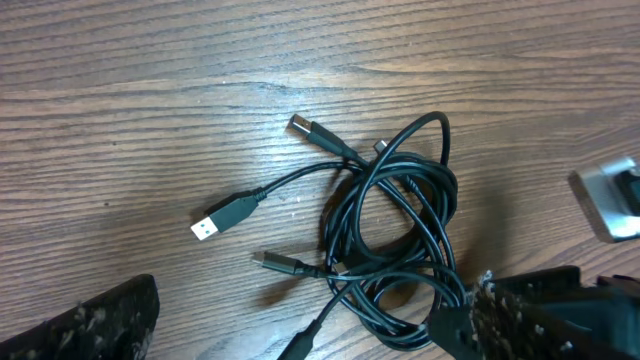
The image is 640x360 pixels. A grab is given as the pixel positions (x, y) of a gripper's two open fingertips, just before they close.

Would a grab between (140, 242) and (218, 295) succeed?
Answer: No

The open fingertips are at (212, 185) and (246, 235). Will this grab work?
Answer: Yes

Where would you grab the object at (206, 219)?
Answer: [[224, 161], [258, 249]]

